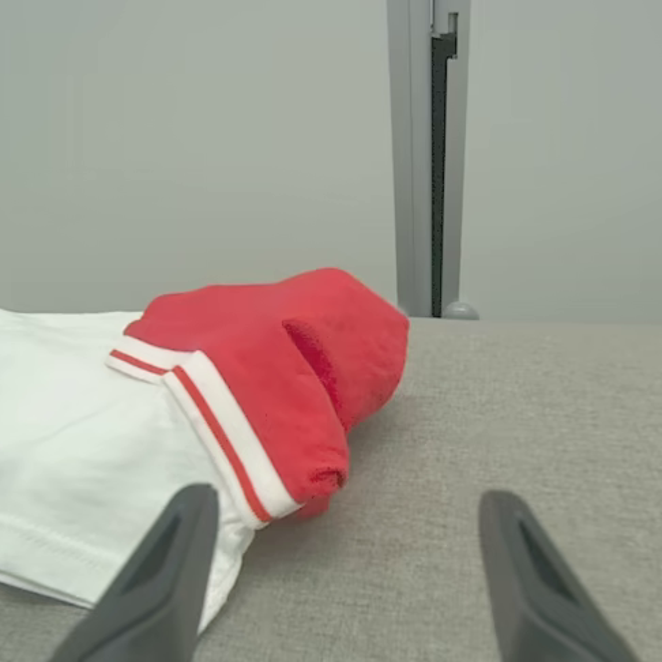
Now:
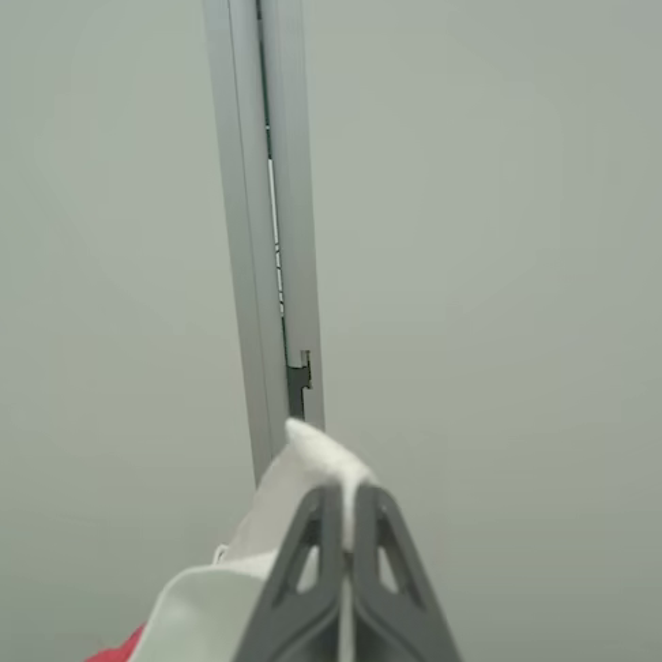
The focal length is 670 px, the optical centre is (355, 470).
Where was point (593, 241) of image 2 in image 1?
out of view
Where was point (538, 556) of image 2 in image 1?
[653, 240]
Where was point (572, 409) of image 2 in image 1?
out of view
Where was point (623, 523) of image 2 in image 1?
out of view
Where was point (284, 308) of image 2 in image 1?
out of view
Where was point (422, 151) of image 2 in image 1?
out of view
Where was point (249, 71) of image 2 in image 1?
out of view
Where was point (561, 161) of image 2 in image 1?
out of view
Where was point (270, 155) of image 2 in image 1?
out of view
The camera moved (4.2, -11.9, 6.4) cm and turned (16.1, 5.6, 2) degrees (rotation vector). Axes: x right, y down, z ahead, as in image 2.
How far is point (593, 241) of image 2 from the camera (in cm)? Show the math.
Match in image 1: out of view, so can't triangulate
Depth: about 52.1 cm
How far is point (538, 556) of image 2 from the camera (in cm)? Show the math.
Match in image 1: (653, 240)
Lens distortion: small
Without the rotation = (653, 240) rotated by (-16.1, -5.6, -2) degrees = (560, 433)
Shift in y = 433 - 556 = -123 px
Pixels from centre = 433 - 470 = -37 px
Depth = (focal length * move down - pixels from centre * move ahead) / shift = (670 * (-11.9) - (-37) * 6.4) / (-123) = (-7973 - (-236.8)) / (-123) = -7736.2 / (-123) = 62.9 cm
